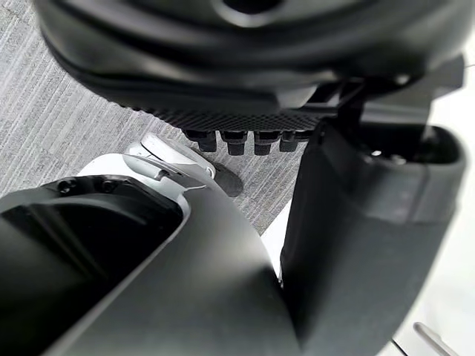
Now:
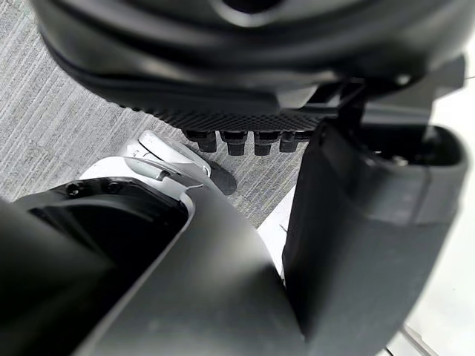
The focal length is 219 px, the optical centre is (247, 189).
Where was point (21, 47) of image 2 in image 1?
[32, 59]
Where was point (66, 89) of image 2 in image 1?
[74, 98]
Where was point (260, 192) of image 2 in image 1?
[267, 193]
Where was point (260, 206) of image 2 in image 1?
[268, 207]
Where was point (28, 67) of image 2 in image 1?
[38, 78]
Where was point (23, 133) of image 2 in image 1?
[34, 142]
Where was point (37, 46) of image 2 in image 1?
[46, 58]
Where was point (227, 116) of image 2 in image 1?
on the gripper
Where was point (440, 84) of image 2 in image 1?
on the gripper
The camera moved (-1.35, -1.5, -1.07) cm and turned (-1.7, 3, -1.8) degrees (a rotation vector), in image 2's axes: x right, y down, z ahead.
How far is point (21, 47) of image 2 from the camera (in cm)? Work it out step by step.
Match in image 1: (32, 59)
Lens distortion: too large to triangulate
Depth by eye ≈ 47.6 cm
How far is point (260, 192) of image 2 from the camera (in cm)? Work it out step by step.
Match in image 1: (267, 193)
Lens distortion: small
Corrected for the turn = (267, 193) rotated by (1.7, -3, 1.8) degrees = (255, 187)
Shift in x = 255 - 260 = -5 px, too small to triangulate
Depth by eye ≈ 63.9 cm
